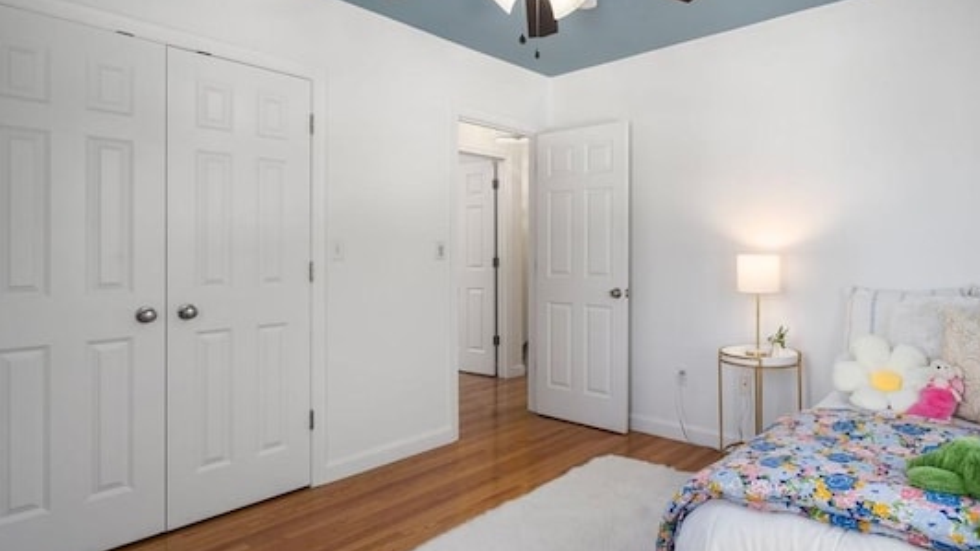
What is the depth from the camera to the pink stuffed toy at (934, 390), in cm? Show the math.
Opposite edges: (953, 365), (926, 419)
Actual span across the view ≈ 22.9 cm
Apparent span = √((953 − 926)² + (419 − 365)²) = 60 px
Focal length ≈ 570 px
Depth = focal length × actual span ÷ apparent span = 570 × 22.9 ÷ 60 = 217.6 cm
